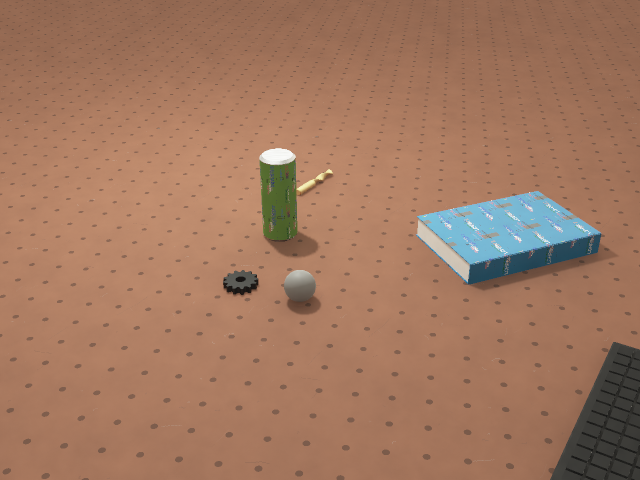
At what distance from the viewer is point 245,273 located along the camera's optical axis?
1061 mm

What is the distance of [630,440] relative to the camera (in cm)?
76.8

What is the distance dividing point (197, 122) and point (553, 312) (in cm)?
89.2

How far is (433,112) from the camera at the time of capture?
64.34 inches

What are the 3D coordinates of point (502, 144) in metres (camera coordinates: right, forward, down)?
(0.356, 1.479, -0.186)

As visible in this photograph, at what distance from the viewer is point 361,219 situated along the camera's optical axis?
1.217 m

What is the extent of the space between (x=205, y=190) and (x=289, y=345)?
0.463m

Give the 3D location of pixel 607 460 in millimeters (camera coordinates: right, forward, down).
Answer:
(282, 745, 217)

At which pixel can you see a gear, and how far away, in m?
(240,282), 1.041 m

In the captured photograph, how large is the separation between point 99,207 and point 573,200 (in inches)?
31.11

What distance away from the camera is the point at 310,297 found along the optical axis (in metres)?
1.006

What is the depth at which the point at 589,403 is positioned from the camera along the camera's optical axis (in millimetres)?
820

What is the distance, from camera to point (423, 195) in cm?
128.9

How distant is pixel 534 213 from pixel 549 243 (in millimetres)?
91

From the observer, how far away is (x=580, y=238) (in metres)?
1.094

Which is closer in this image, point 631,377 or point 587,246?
point 631,377

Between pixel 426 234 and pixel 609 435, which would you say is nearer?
pixel 609 435

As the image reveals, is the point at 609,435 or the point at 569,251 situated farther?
the point at 569,251
